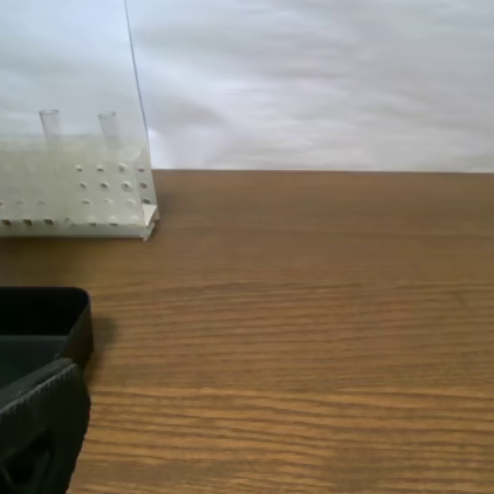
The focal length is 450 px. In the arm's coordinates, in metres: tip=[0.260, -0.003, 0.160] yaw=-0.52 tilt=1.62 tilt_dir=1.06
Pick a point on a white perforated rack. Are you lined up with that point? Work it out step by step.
White perforated rack: pixel (58, 195)
Where the gripper would land if it went straight down: below the image
Offset right in the image ≈ -0.267 m
Offset up in the image ≈ 0.321 m
Image right, in the arm's axes = (cos(yaw), sin(yaw)) = (cos(-0.52), sin(-0.52)) = (0.868, -0.497)
Image up, in the arm's axes = (-sin(yaw), cos(yaw)) = (0.497, 0.868)
Move = offset right × image right + offset up × image up = -0.267 × (0.868, -0.497) + 0.321 × (0.497, 0.868) = (-0.072, 0.411) m
New position = tip + move = (0.260, -0.003) + (-0.072, 0.411) = (0.188, 0.408) m
Length of the move = √((-0.072)² + 0.411²) = 0.417 m
Lined up (within 0.02 m)? 0.417 ≥ 0.02, so no
